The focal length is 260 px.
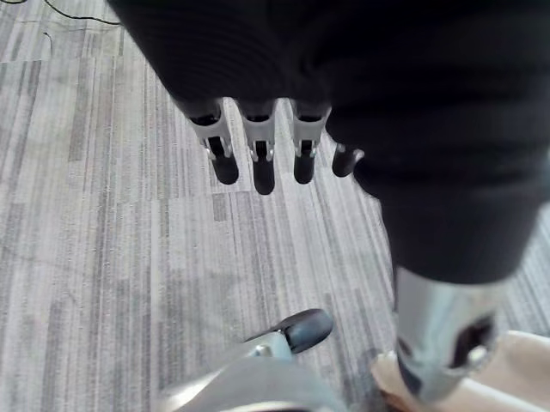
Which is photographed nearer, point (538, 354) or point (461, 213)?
point (461, 213)

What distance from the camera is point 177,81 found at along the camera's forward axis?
75mm

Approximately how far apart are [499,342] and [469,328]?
0.387m

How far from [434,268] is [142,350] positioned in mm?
546

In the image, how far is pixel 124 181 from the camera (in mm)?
594

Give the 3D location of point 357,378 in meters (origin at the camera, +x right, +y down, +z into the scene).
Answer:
(0.143, 0.315, 0.499)

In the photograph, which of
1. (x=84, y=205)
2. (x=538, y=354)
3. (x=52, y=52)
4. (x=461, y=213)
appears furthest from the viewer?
(x=52, y=52)

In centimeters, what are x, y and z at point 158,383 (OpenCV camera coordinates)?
(-21.9, 29.6, 45.6)

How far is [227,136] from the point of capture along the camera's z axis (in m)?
0.143

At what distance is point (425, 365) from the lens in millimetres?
136

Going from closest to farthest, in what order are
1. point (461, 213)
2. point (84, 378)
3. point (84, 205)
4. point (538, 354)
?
point (461, 213), point (538, 354), point (84, 378), point (84, 205)

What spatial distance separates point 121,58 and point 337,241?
30.67 inches

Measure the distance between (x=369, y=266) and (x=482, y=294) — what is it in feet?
1.672

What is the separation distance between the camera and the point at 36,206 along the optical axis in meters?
0.551

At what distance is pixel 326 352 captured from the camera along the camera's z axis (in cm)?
50.9

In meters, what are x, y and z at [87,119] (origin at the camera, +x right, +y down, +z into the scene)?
(-0.486, -0.238, 0.643)

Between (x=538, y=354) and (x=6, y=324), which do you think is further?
(x=6, y=324)

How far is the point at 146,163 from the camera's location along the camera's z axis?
0.616 metres

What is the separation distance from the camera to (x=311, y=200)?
0.632 m

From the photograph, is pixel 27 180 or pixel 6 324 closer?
pixel 6 324

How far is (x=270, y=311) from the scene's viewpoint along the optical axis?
1.724ft

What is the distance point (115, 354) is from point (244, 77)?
0.570 meters

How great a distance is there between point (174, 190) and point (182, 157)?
90 mm
